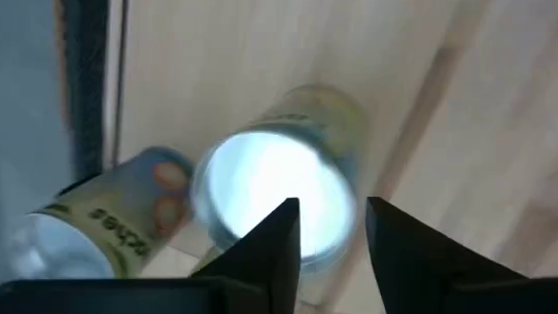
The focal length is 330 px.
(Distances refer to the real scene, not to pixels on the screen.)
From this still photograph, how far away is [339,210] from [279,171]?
0.03 metres

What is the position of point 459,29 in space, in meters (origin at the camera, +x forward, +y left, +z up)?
(0.212, -0.120, 0.085)

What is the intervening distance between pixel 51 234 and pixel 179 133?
0.10m

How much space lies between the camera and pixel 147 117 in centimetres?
25.0

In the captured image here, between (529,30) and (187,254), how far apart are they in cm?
31.8

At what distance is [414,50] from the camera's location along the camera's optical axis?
0.601 feet

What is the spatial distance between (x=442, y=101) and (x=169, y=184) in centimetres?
20.1

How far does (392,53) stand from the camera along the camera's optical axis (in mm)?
187

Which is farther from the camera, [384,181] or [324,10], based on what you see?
[384,181]

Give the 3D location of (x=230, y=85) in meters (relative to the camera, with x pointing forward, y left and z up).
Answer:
(0.222, 0.032, 0.047)

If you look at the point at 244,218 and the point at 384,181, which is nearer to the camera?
the point at 244,218

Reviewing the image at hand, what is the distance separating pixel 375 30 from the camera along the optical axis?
18.5 cm

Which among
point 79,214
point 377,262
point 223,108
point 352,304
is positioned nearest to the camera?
point 377,262

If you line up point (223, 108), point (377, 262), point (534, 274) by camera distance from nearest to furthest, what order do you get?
point (377, 262), point (223, 108), point (534, 274)

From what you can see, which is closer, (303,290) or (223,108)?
(223,108)

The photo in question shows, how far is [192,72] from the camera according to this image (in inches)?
8.89

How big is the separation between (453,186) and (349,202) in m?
0.17

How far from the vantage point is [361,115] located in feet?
0.67

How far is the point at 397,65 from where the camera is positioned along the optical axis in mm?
188

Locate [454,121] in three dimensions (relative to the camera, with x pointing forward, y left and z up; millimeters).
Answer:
(234, -128, 26)

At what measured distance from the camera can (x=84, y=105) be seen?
29.0cm

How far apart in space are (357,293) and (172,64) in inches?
10.25

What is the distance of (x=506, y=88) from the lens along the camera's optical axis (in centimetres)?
21.6
